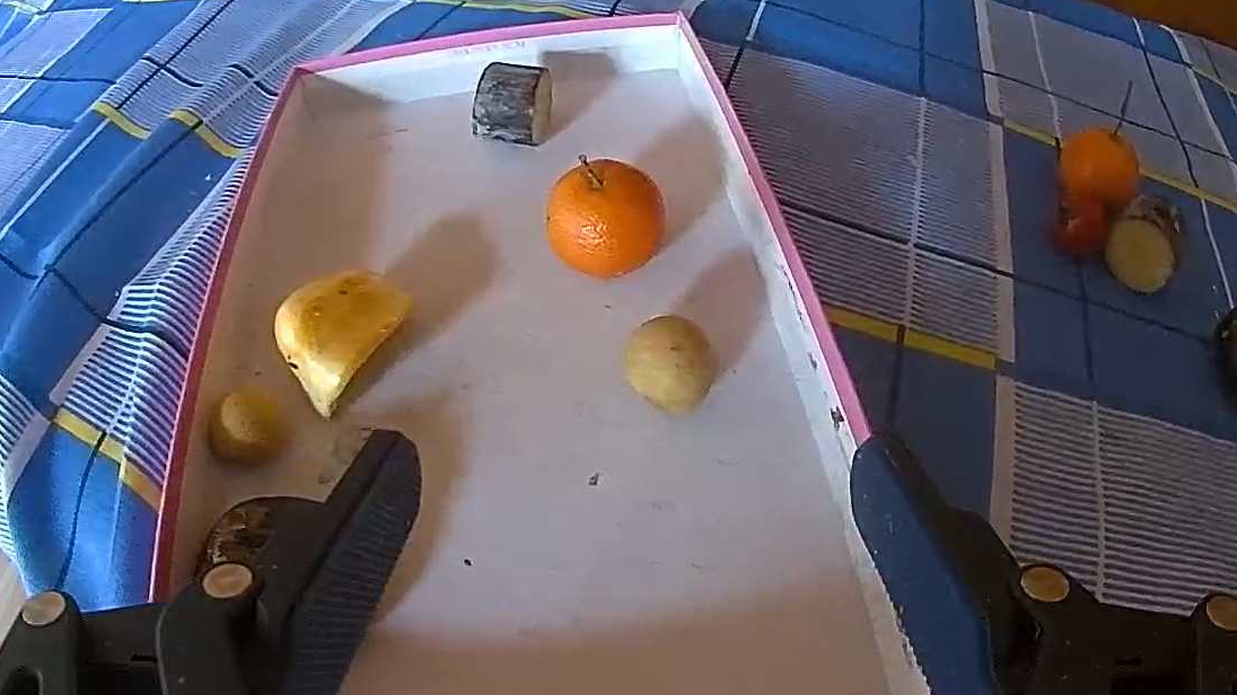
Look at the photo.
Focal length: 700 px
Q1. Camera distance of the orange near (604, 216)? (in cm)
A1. 21.8 cm

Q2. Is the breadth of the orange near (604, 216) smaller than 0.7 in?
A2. no

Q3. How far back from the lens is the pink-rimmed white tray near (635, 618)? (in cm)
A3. 16.1 cm

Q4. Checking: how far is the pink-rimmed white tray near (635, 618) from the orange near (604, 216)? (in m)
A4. 0.121 m

